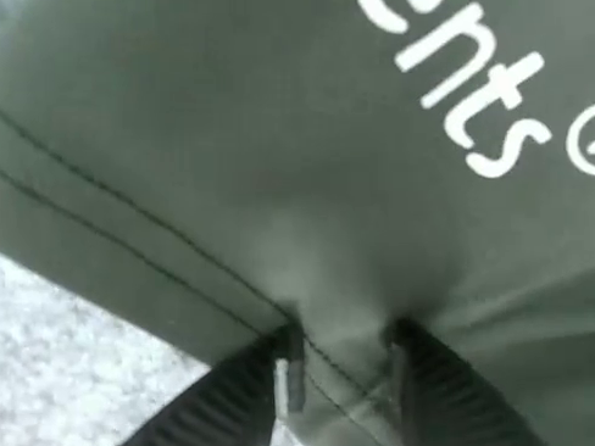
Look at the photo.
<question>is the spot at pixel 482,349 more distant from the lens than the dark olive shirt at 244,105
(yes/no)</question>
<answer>yes</answer>
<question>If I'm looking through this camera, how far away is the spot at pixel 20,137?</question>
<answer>About 9.2 centimetres from the camera.</answer>
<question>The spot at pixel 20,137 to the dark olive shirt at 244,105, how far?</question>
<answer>Looks like 3.6 centimetres.</answer>
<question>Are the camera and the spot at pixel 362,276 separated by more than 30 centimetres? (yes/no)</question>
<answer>no</answer>
